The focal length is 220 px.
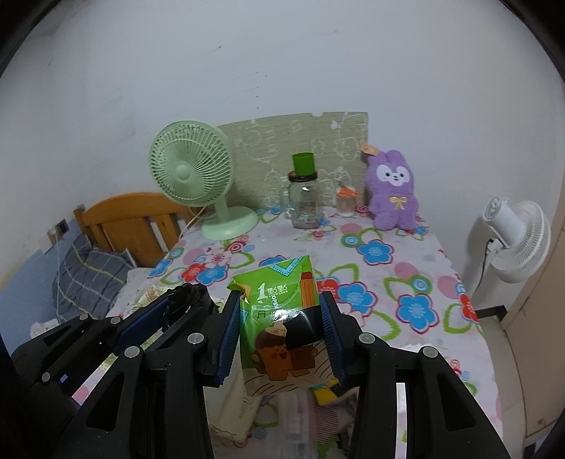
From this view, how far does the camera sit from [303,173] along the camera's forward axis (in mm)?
485

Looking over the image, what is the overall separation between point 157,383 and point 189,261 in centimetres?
47.9

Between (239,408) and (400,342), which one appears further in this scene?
(400,342)

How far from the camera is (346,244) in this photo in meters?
0.481

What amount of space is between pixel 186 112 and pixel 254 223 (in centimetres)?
42.8

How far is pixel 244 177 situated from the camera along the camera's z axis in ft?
2.169

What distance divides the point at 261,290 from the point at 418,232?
20.30 inches

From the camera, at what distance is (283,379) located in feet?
0.325

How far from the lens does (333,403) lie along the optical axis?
199mm

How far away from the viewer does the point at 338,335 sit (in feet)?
0.263

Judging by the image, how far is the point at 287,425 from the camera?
0.193 meters

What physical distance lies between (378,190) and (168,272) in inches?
21.97

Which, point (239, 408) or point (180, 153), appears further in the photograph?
point (180, 153)

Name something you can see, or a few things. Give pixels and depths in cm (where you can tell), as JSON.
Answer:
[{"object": "small jar", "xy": [344, 200], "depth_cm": 55.3}, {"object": "white fan", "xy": [512, 240]}, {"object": "green desk fan", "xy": [198, 180], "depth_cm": 43.9}, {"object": "green snack packet", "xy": [283, 318], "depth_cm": 10.3}, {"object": "wooden chair", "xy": [134, 226], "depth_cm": 82.4}, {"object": "green lid", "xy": [303, 164], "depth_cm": 47.3}]

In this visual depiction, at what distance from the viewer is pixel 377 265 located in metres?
0.407

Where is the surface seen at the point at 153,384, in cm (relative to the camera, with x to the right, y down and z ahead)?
(-5.0, 5.6, 6.1)

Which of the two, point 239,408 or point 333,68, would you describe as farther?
point 333,68

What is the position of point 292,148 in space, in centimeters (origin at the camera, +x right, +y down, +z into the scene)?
(3.4, -26.9, 58.3)
